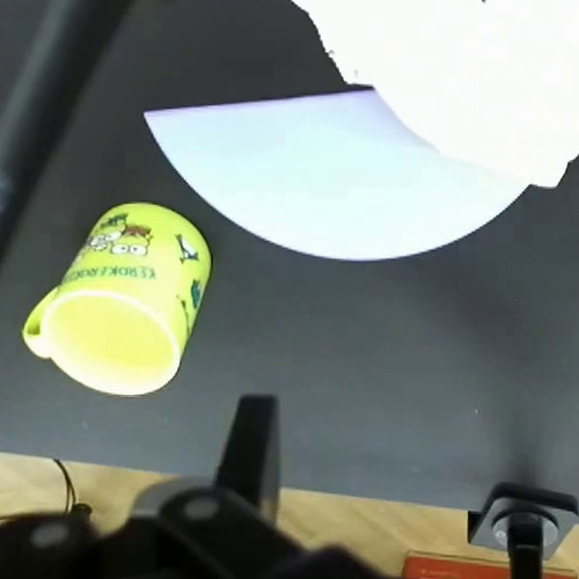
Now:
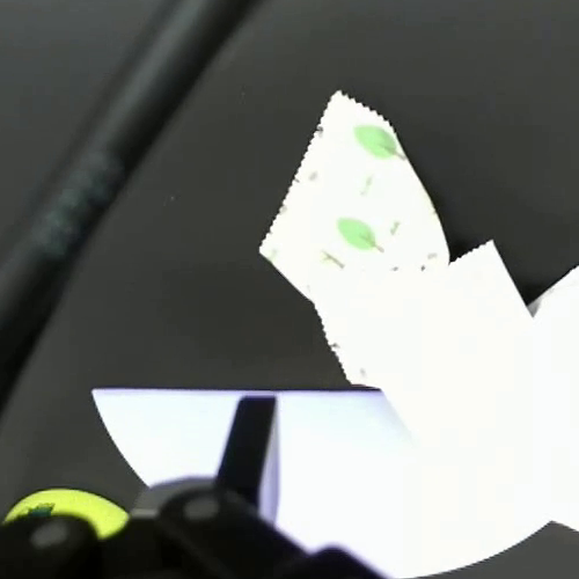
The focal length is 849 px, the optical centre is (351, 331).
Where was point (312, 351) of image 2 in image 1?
[313, 58]
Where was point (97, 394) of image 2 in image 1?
[148, 115]
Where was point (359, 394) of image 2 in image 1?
[355, 93]
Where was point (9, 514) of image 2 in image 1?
[94, 227]
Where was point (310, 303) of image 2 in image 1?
[306, 14]
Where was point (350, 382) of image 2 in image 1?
[346, 83]
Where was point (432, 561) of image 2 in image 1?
[431, 235]
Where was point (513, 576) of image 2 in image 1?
[498, 243]
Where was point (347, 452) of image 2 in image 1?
[352, 146]
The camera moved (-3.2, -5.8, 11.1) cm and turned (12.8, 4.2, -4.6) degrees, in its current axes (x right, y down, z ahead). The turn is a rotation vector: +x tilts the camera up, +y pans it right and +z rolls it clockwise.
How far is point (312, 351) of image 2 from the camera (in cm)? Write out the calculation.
Match in image 1: (313, 58)
Lens distortion: small
Corrected for the turn = (313, 58) rotated by (-12.8, -4.2, 4.6) degrees = (267, 251)
Disparity in y = 251 - 351 = -100 px
Pixels from centre = 251 - 331 = -80 px
Depth = (focal length · move down - pixels from centre · move ahead) / disparity = (849 · (-5.8) - (-80) · 11.1) / (-100) = (-4924.2 - (-888)) / (-100) = -4036.2 / (-100) = 40.4 cm
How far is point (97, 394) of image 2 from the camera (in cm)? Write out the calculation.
Match in image 1: (148, 115)
Lens distortion: small
Corrected for the turn = (148, 115) rotated by (-12.8, -4.2, 4.6) degrees = (99, 289)
Disparity in y = 289 - 394 = -105 px
Pixels from centre = 289 - 331 = -42 px
Depth = (focal length · move down - pixels from centre · move ahead) / disparity = (849 · (-5.8) - (-42) · 11.1) / (-105) = (-4924.2 - (-466.2)) / (-105) = -4458 / (-105) = 42.5 cm
